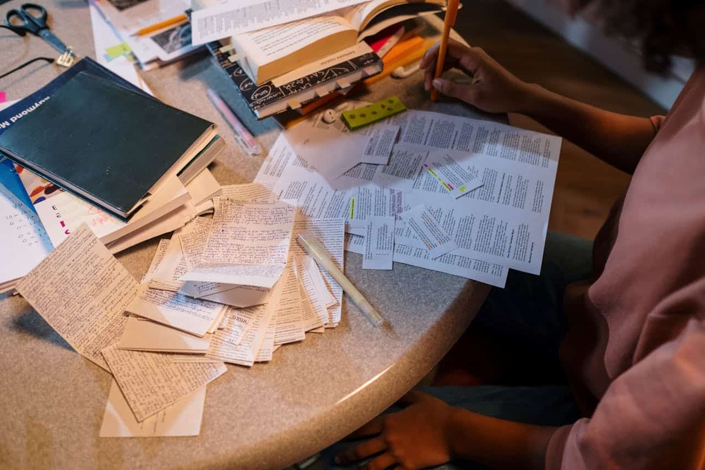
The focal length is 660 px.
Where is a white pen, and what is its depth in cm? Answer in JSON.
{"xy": [339, 276], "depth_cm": 72.6}
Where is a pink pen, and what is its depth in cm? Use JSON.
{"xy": [236, 125], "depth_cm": 88.3}
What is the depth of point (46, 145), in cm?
78.2
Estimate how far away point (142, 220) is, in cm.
74.0
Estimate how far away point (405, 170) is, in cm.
82.9
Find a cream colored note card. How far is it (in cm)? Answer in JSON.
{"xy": [81, 293], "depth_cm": 69.4}
